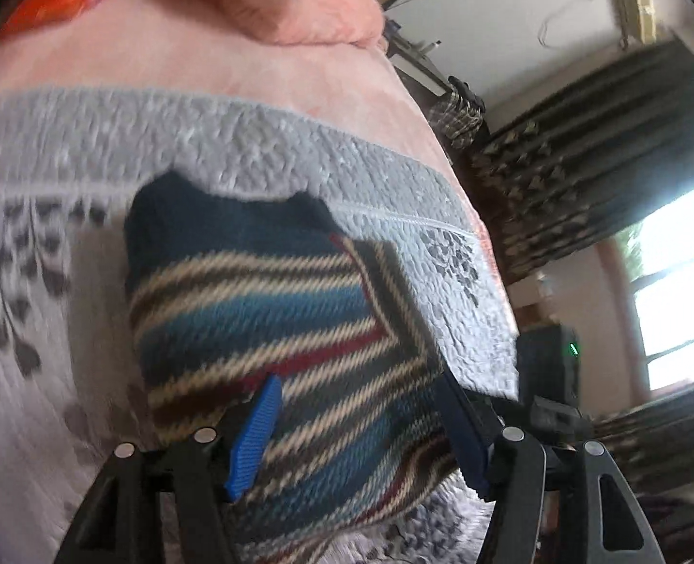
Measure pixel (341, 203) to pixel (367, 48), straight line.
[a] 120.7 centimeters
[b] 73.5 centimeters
[b] 73.5 centimeters
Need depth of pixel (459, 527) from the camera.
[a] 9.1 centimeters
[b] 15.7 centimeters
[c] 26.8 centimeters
[c] 26.8 centimeters
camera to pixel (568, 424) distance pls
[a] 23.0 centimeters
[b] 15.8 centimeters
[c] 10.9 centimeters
[b] 15.8 centimeters
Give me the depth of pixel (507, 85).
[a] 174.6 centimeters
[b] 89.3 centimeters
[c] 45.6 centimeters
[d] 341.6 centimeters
[a] 174.6 centimeters
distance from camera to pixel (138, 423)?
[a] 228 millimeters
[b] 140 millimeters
[b] 140 millimeters
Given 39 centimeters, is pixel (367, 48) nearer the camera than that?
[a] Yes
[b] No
[b] No
